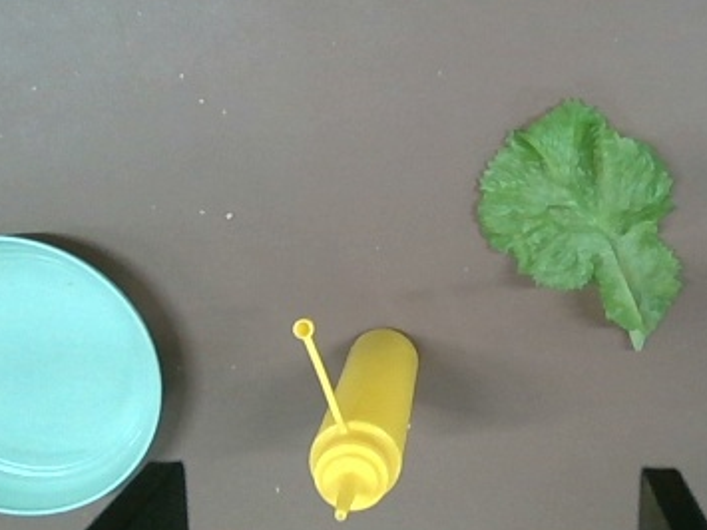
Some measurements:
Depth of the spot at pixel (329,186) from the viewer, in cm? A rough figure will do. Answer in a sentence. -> Its depth is about 51 centimeters.
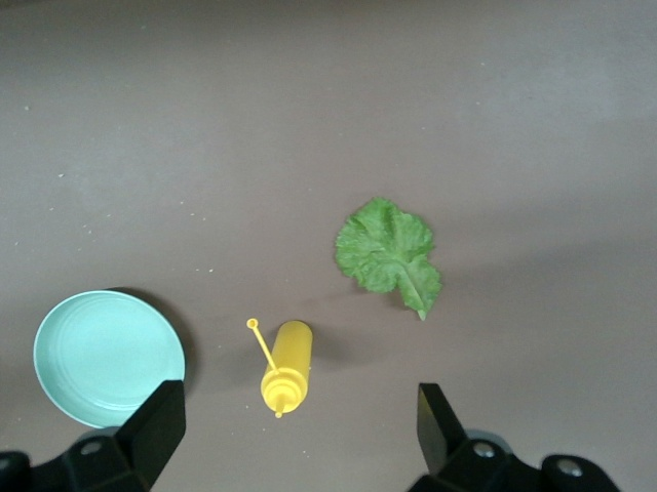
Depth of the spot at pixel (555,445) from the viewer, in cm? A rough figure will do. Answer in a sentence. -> Its depth is about 57 centimeters.
